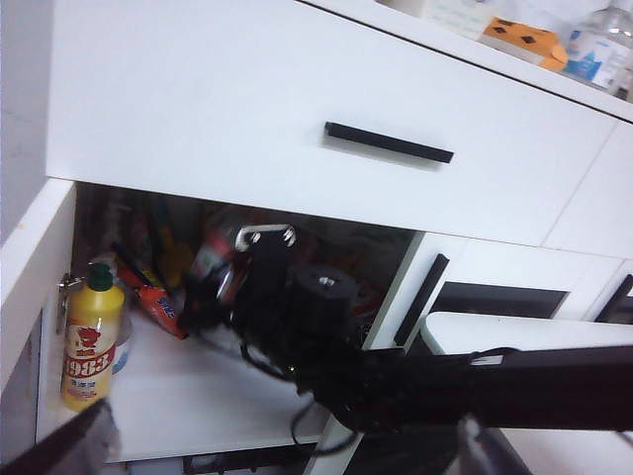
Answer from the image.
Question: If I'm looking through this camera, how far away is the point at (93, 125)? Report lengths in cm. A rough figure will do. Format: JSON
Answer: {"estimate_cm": 36}

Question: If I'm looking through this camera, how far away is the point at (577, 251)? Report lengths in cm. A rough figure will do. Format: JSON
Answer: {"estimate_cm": 67}

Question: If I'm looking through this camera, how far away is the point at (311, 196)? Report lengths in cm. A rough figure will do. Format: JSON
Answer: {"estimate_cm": 46}

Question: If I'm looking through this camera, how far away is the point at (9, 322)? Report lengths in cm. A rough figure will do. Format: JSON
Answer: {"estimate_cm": 27}

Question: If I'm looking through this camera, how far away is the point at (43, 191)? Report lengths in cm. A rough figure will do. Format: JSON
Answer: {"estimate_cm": 36}

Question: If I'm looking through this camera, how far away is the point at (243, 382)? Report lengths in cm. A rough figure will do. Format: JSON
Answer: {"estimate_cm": 78}

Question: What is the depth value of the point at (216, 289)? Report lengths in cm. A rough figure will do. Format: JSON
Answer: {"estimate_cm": 48}

